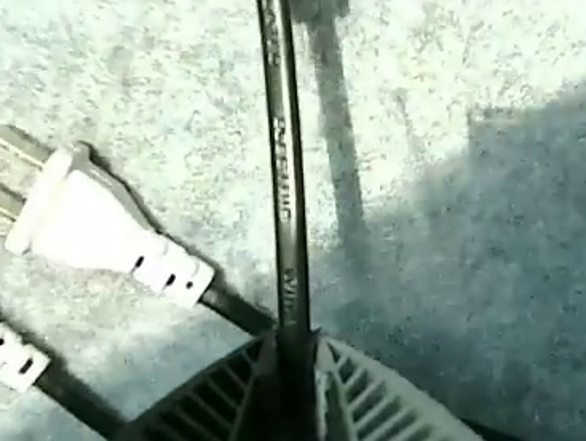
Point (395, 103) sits 5 inches from the camera.
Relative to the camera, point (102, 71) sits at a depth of 6 inches.
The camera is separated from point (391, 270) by 6 inches.
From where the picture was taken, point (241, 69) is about 5 inches away.
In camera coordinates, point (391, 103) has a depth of 5 inches.
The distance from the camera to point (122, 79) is 6 inches.
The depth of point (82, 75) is 6 inches.
